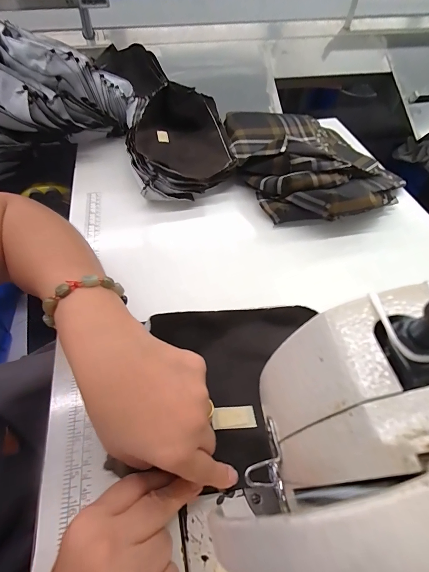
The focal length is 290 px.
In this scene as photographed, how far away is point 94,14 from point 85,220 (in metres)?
0.65

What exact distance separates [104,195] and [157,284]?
168 mm

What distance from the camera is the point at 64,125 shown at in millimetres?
453

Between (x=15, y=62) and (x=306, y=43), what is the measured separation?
0.78 m

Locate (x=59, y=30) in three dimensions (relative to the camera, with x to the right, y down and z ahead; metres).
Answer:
(-0.404, -0.661, 0.709)

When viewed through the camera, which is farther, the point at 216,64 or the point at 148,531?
the point at 216,64

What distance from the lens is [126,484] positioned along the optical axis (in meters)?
0.21

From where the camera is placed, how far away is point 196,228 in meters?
0.44

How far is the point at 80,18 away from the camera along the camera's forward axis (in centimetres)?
69.4

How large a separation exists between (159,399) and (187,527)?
0.388 ft

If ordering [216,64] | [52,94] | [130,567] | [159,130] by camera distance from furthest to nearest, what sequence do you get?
[216,64], [159,130], [52,94], [130,567]

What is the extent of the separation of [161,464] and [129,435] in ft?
0.09

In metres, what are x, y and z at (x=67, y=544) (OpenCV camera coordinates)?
(-0.087, 0.150, 0.166)

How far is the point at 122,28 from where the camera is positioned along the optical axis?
72.7 cm

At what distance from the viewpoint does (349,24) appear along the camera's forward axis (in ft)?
2.71

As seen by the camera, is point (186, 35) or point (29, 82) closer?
point (29, 82)

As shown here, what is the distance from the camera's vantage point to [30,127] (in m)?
0.43

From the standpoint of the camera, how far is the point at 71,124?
0.46 m

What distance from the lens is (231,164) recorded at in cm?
46.4

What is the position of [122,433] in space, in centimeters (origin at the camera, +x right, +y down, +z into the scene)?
(-6.2, 9.7, 19.1)

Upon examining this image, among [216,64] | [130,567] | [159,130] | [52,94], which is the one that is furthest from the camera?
[216,64]

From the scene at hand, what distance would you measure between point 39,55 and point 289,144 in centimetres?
39.1

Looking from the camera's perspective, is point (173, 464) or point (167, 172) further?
point (167, 172)
